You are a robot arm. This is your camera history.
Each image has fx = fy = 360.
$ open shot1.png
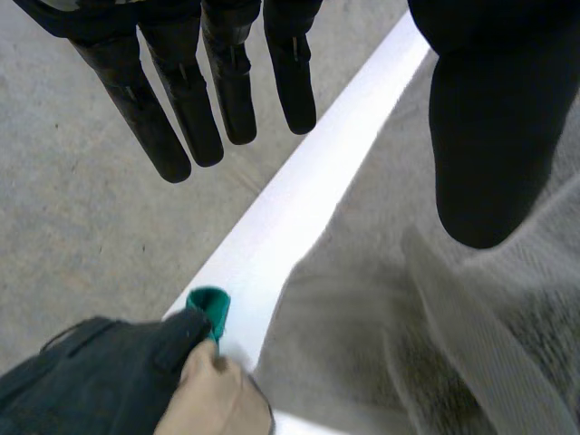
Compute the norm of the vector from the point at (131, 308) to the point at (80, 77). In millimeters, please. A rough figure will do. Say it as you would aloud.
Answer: three hundred eighty-one millimetres
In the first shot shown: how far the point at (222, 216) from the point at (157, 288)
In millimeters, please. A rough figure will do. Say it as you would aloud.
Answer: one hundred seventy-one millimetres
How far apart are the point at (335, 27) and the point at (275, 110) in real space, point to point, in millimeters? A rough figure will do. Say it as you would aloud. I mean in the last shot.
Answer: two hundred twenty-four millimetres
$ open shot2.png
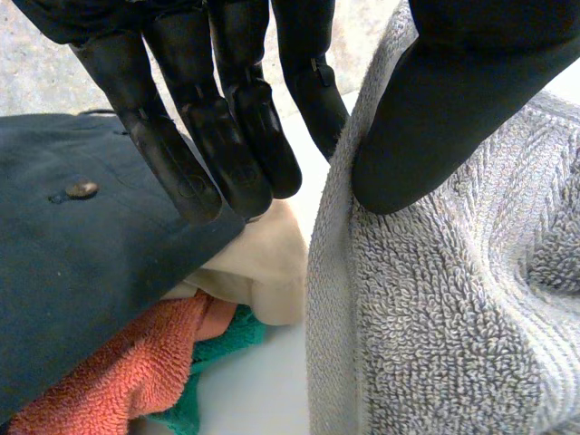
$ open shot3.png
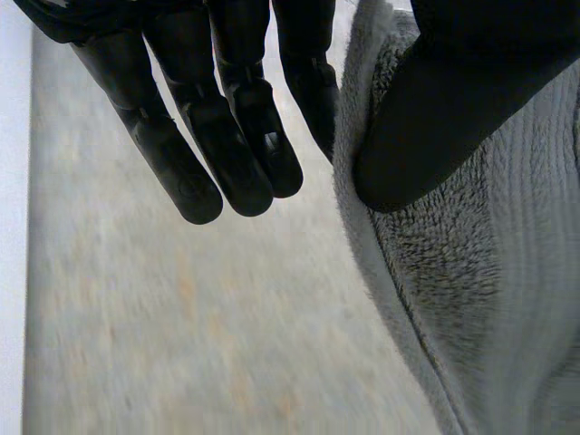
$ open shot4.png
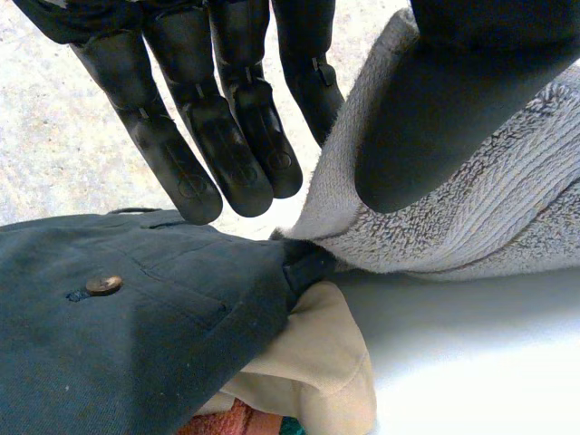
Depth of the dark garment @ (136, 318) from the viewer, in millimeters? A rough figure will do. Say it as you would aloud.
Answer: one hundred forty-nine millimetres
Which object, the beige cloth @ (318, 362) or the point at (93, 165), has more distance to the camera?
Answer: the point at (93, 165)
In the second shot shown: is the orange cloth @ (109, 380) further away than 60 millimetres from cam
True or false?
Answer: true
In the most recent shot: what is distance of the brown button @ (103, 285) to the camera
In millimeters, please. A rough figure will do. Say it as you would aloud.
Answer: one hundred seventy-one millimetres
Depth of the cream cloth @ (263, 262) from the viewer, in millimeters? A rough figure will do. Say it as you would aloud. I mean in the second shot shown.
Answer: one hundred ninety-six millimetres
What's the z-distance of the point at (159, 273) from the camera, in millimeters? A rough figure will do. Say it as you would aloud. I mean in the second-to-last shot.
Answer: five hundred twenty-two millimetres
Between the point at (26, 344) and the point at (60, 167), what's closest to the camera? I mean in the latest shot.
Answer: the point at (26, 344)
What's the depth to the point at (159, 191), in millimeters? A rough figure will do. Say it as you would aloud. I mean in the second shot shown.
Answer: two hundred millimetres
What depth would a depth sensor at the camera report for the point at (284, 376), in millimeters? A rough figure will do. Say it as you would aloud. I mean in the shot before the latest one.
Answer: four hundred seventy-seven millimetres
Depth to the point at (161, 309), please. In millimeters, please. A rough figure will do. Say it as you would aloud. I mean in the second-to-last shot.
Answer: five hundred four millimetres
